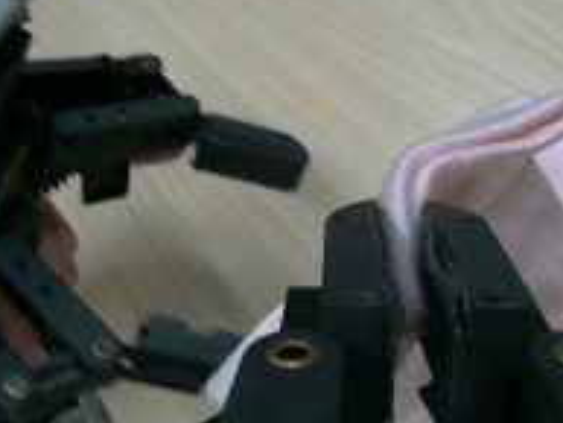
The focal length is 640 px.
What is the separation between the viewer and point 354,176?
0.29 metres

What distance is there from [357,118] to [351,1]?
87 mm

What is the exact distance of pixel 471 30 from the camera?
1.011ft

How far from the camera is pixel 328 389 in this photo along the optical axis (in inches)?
2.58

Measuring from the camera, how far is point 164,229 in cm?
30.7

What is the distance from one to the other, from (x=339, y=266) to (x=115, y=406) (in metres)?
0.21

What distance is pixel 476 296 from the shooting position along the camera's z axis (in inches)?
3.01

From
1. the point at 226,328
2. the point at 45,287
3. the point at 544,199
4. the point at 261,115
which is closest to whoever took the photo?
the point at 544,199

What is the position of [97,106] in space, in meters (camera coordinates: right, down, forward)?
(-0.062, -0.036, 0.224)

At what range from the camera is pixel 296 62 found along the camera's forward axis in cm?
34.0

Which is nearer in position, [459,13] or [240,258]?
[240,258]

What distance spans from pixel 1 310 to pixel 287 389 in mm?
142

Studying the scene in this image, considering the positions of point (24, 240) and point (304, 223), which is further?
point (304, 223)

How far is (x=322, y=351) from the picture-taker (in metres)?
0.07

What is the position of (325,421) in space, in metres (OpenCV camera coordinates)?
(0.004, 0.020, 0.061)

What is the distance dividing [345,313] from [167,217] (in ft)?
0.79

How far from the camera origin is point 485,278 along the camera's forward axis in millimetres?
80

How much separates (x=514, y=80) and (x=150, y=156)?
16.7 centimetres

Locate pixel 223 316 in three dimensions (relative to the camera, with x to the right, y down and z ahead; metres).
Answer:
(-0.024, 0.044, 0.270)

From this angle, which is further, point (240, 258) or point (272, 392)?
point (240, 258)

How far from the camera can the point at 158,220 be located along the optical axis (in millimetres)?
311

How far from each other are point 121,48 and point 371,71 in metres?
0.17

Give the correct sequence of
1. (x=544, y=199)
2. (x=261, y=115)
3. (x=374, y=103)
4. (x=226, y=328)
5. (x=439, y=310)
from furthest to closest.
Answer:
(x=261, y=115)
(x=374, y=103)
(x=226, y=328)
(x=544, y=199)
(x=439, y=310)
